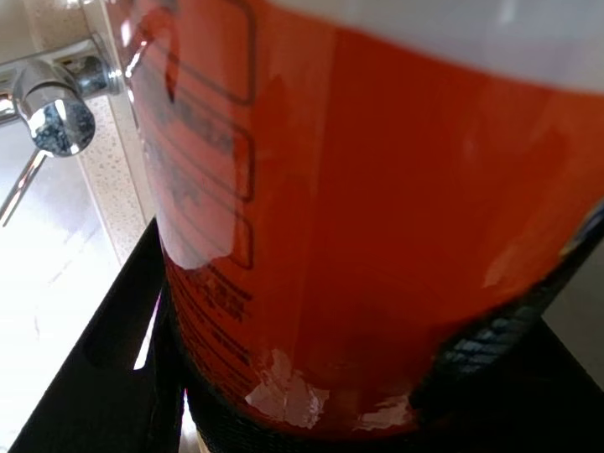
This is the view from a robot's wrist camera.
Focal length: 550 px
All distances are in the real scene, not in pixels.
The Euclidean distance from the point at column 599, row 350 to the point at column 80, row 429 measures 35.9 cm.
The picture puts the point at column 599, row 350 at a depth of 35.2 cm.
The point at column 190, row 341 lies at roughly 7.6 cm from the camera.
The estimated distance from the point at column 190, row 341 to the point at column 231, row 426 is 1.5 cm.
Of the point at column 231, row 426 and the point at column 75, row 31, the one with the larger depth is the point at column 75, row 31.
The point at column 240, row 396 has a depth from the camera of 7.4 cm.
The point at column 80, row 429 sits 6.8 cm from the camera.
